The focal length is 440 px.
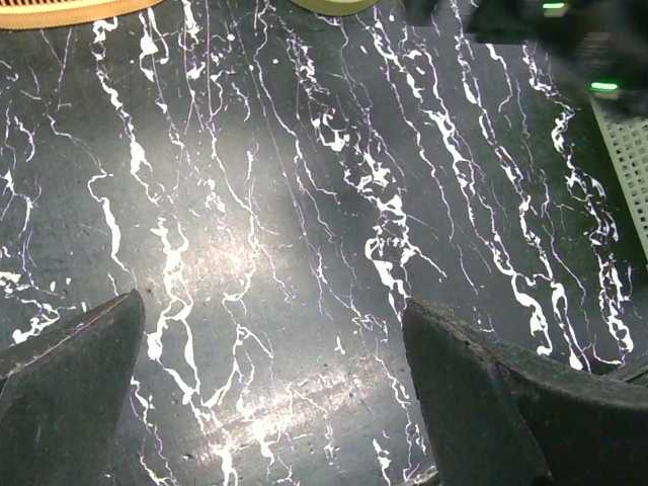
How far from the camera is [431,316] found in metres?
0.129

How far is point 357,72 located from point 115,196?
0.909ft

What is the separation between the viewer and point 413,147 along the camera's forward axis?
1.547 ft

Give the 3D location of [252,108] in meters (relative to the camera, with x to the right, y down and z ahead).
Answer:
(-0.069, -0.128, 0.414)

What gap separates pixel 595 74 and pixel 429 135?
239 mm

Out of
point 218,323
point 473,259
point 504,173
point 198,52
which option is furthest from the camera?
point 504,173

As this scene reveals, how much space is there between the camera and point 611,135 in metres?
0.557

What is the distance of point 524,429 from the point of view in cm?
8.3

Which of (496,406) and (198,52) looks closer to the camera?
(496,406)

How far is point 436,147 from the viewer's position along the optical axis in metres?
0.482

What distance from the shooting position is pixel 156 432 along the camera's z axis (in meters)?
0.327

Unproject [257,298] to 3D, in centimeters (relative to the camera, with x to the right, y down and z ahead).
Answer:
(-5.8, 4.8, 37.8)

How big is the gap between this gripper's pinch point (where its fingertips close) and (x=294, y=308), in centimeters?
24.4

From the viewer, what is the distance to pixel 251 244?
38.6 centimetres

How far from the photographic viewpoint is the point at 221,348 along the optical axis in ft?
1.174

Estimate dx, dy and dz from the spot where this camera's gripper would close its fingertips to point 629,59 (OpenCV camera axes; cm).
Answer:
(16.8, -11.1, 8.4)

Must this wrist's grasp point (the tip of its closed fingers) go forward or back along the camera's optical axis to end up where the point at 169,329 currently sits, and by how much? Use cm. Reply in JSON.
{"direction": "forward", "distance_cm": 19.8}

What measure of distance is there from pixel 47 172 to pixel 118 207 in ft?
0.208

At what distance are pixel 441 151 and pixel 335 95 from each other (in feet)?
0.425

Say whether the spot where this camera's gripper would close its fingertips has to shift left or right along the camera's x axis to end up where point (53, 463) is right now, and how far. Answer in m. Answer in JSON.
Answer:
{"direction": "left", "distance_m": 0.036}

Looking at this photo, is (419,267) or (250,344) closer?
(250,344)

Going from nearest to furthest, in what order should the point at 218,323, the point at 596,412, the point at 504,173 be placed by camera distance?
1. the point at 596,412
2. the point at 218,323
3. the point at 504,173

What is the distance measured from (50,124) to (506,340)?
1.555 ft

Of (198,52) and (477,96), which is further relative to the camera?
(477,96)

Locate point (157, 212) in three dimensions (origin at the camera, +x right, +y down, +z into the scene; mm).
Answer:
(-143, -26, 362)

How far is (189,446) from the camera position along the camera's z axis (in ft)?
1.095

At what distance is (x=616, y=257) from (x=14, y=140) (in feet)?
2.079
